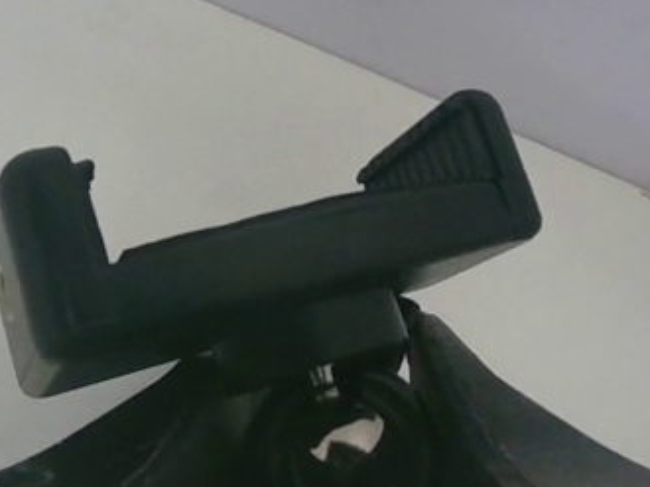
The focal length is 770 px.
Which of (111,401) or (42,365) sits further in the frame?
(111,401)

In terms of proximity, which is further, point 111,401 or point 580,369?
point 580,369

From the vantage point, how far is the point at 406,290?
121mm

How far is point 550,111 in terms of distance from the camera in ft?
1.15

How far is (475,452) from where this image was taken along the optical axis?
0.08 meters

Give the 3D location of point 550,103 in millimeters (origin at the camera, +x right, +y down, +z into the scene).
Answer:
(102, -63, 345)

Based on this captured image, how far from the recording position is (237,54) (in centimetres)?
34.5

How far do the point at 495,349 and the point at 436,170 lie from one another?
203 mm

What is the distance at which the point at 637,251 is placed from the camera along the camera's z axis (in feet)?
1.14

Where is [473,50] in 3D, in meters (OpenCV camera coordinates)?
(0.065, -0.085, 0.335)

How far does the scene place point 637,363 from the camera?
1.056ft

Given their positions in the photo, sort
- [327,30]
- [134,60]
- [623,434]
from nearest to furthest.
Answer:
[623,434] < [134,60] < [327,30]

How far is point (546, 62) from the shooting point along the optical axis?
0.33 meters

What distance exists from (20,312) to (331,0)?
27.6 centimetres

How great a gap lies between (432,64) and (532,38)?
4.9 centimetres

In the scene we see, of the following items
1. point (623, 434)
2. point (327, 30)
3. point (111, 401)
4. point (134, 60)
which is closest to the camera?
point (111, 401)

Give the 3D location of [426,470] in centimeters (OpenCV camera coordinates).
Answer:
(1.4, 3.2, 10.8)

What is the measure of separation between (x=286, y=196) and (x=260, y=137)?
3.0cm

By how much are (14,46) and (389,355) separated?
272mm

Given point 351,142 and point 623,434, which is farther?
point 351,142

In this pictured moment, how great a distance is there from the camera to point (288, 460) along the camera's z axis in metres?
0.11

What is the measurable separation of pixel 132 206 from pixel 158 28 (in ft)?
0.30

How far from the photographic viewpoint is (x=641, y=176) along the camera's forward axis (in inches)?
14.26
